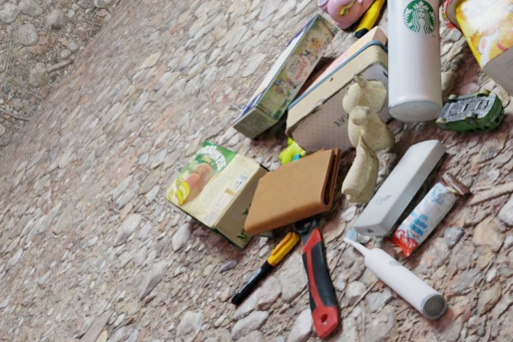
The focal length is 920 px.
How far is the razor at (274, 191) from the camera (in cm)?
124.8
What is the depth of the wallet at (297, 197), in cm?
118.9
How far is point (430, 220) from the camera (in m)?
0.966
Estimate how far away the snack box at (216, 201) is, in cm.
135.9
